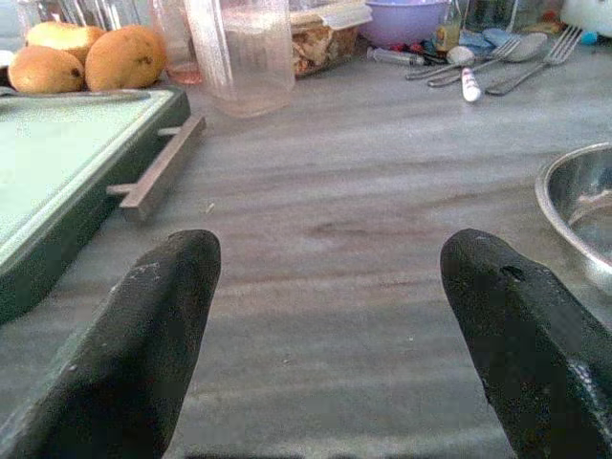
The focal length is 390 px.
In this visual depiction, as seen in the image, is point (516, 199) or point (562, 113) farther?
point (562, 113)

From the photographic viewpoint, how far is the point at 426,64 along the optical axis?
1.448ft

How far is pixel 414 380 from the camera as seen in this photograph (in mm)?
136

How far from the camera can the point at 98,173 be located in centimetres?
23.7

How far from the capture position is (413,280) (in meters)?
0.17

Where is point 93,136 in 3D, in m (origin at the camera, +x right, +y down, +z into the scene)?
(-0.159, -0.067, 0.286)

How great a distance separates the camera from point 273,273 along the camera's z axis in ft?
0.60

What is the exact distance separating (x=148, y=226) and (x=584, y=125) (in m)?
0.31

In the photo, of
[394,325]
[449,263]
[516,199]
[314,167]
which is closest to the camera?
[449,263]

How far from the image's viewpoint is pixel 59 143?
27.8 centimetres

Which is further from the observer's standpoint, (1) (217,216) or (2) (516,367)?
(1) (217,216)

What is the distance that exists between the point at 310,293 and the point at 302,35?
0.33 meters

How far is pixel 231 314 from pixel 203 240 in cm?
8.1

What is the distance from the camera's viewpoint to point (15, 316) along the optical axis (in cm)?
17.3

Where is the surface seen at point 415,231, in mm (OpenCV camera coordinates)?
(55, 2, 202)

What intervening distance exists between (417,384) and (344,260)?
2.73 inches

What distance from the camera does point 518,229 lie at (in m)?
0.20

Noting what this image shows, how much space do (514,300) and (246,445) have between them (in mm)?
97

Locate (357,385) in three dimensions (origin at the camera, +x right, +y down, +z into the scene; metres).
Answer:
(0.017, 0.055, 0.136)

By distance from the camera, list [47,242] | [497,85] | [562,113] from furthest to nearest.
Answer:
[497,85] > [562,113] > [47,242]

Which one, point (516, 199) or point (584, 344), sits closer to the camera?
point (584, 344)

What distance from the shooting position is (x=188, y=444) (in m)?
0.12

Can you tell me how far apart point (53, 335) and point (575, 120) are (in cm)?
36.1
